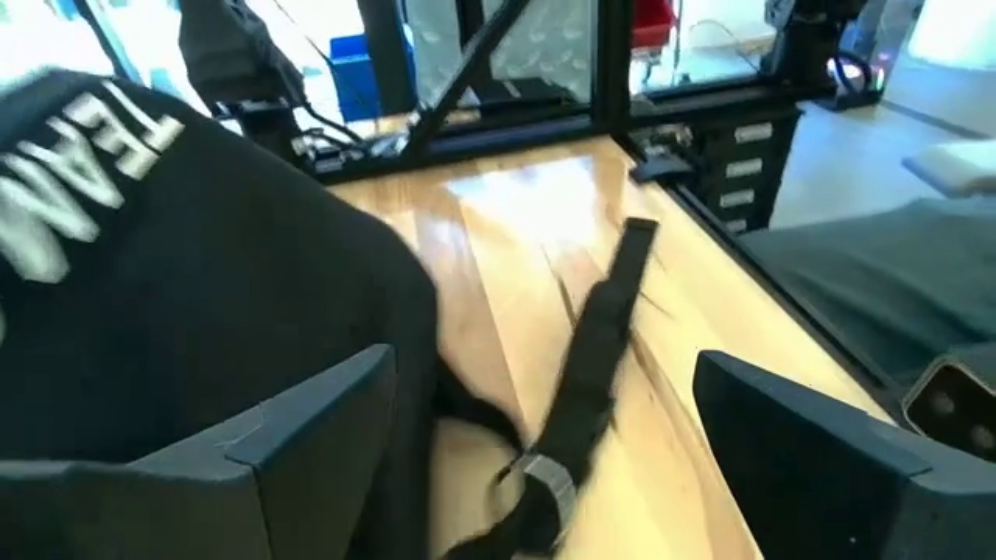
In the camera picture, the jaws need to travel toward the black strap at [554, 464] by going down.
The arm's lateral step to align the jaws with the black strap at [554, 464] is 0.6 inches to the right.
Ignoring sideways offset, the black strap at [554, 464] is ahead of the fingertips along the gripper's pointing direction by 3.9 inches.
